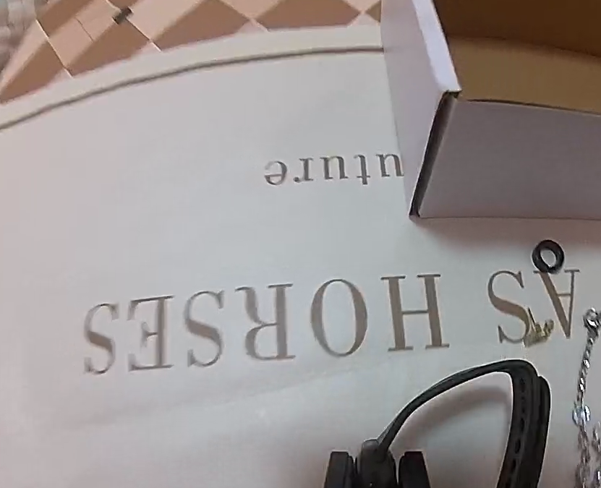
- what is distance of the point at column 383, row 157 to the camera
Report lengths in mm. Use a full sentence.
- The estimated depth of the point at column 383, row 157 from the camera is 185 mm.
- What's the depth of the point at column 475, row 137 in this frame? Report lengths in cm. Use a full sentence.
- The depth of the point at column 475, row 137 is 12.5 cm.
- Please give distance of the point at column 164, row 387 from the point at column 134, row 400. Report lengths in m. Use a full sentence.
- The direct distance between the point at column 164, row 387 and the point at column 134, row 400 works out to 0.014 m.
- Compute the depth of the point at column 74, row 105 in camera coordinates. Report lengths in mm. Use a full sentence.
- Measured from the camera, the point at column 74, row 105 is 224 mm away.
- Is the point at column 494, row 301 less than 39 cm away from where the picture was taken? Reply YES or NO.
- YES.
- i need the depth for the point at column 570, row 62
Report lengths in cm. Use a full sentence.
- The point at column 570, row 62 appears at a camera distance of 20.4 cm.
